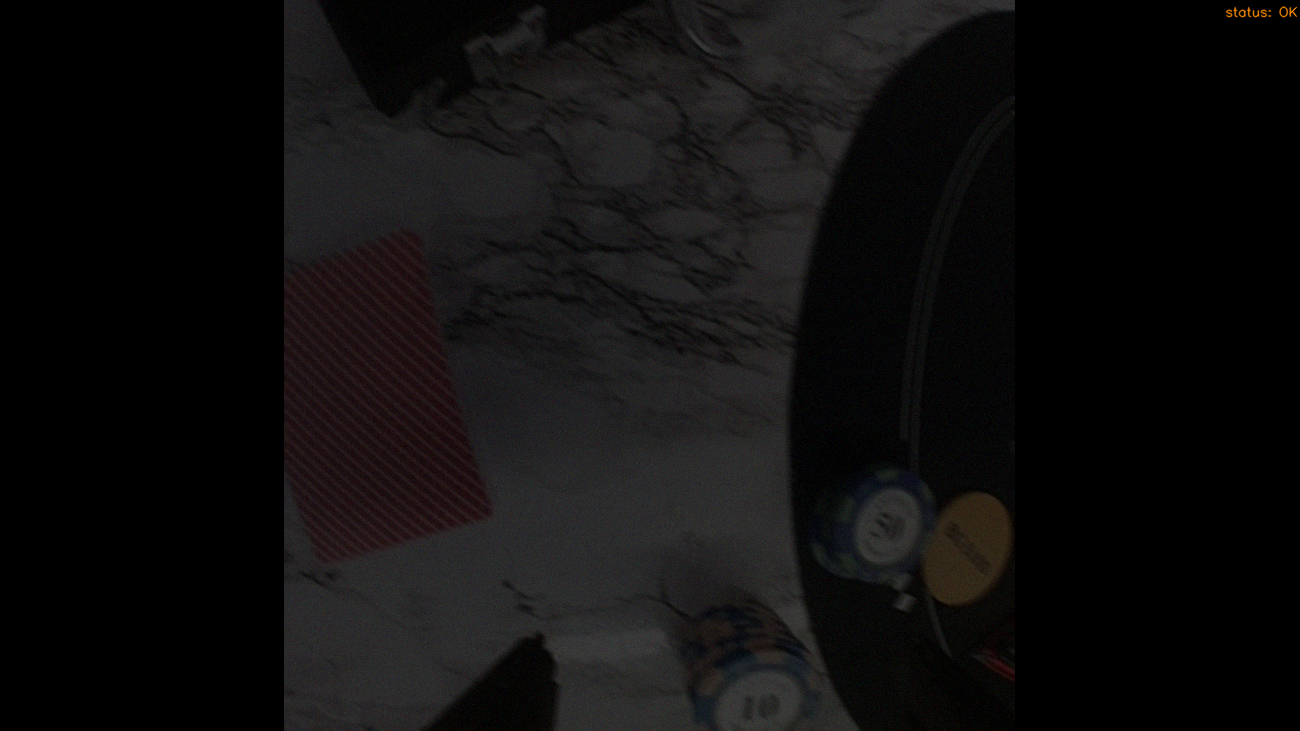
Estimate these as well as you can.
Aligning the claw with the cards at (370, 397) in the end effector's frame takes 10.1 cm left and 3.1 cm up.
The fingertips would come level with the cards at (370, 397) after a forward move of 5.6 cm.
